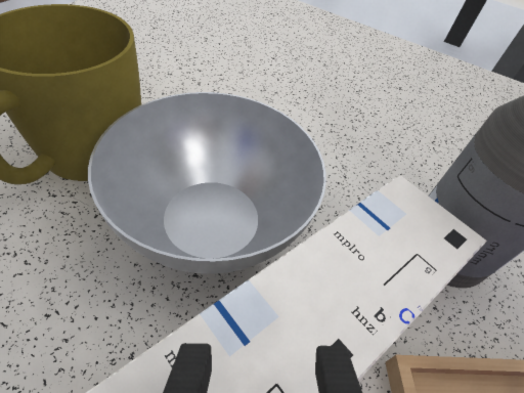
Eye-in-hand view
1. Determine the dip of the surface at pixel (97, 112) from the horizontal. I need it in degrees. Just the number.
87
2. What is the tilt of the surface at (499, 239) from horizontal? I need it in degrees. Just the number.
90
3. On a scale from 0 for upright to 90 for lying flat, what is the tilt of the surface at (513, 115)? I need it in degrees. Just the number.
30
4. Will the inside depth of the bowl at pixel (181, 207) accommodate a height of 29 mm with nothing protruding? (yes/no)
Yes
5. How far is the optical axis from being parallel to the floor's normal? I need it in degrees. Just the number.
41
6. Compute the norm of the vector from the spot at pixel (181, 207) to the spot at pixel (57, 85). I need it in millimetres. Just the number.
98
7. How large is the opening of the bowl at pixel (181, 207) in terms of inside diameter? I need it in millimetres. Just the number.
123
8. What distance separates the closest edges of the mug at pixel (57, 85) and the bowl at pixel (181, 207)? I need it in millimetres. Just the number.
7
